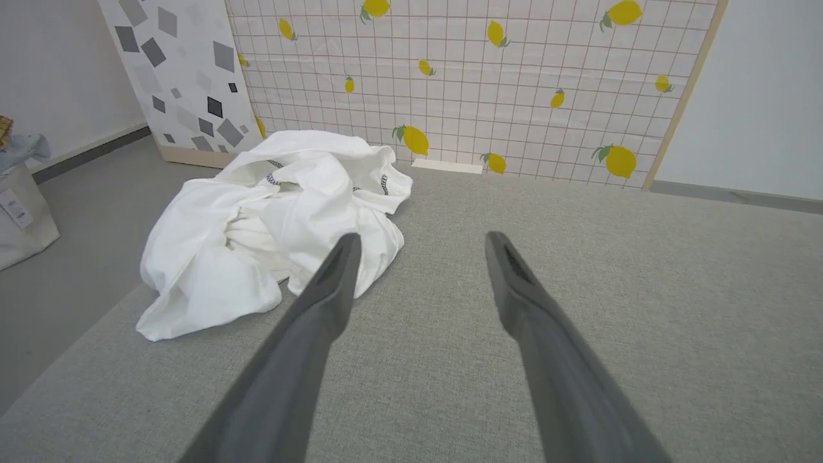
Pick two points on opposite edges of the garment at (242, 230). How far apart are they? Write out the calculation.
Actual size ≈ 25.8 cm
Endpoints: (143, 252), (409, 194)
Size in pixels = √((409 − 143)² + (252 − 194)²) = 272 px
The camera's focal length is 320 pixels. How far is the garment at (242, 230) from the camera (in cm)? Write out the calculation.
Depth = focal length × actual size ÷ size in pixels = 320 × 25.8 ÷ 272 = 30.4 cm
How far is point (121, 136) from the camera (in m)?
1.497
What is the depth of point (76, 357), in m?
0.249
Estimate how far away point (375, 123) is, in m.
1.001
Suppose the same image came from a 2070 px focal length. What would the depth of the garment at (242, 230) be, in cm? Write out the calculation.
Depth = focal length × actual size ÷ size in pixels = 2070 × 25.8 ÷ 272 = 196.3 cm
